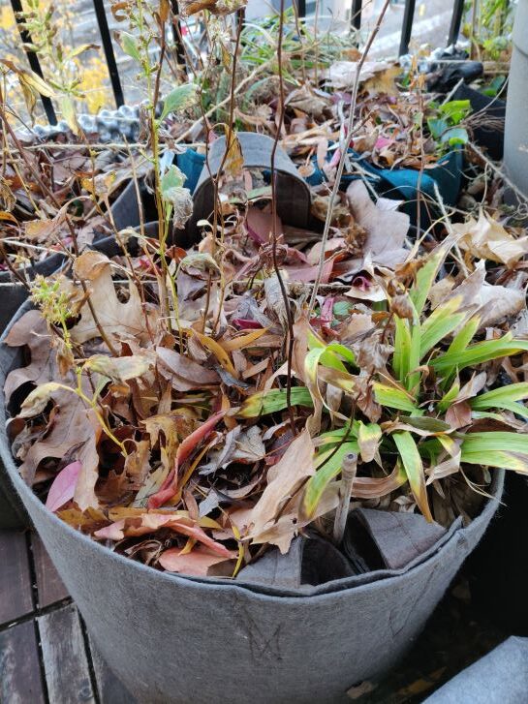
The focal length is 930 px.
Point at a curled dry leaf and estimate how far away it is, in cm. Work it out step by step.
Location: (108, 303)
Endpoints: (80, 255), (140, 341)
Span in the image = √((140 − 80)² + (341 − 255)²) = 105 px
Actual span ≈ 9.5 cm
Depth = focal length × actual span ÷ span in the image = 930 × 9.5 ÷ 105 = 84.1 cm
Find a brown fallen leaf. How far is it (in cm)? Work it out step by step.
Location: (159, 524)
Endpoints: (94, 533), (232, 553)
Span in the image = √((232 − 94)² + (553 − 533)²) = 139 px
Actual span ≈ 10.6 cm
Depth = focal length × actual span ÷ span in the image = 930 × 10.6 ÷ 139 = 70.9 cm
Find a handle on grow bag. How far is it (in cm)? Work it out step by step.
Location: (260, 161)
Endpoints: (199, 178), (307, 184)
Span in the image = √((307 − 199)² + (184 − 178)²) = 108 px
Actual span ≈ 10.6 cm
Depth = focal length × actual span ÷ span in the image = 930 × 10.6 ÷ 108 = 91.3 cm
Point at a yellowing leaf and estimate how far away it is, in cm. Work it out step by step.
Location: (414, 470)
Endpoints: (401, 432), (429, 521)
Span in the image = √((429 − 401)² + (521 − 432)²) = 93 px
Actual span ≈ 7.2 cm
Depth = focal length × actual span ÷ span in the image = 930 × 7.2 ÷ 93 = 72.0 cm
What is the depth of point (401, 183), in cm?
103.0
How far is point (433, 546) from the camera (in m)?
0.69
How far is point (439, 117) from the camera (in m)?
1.17
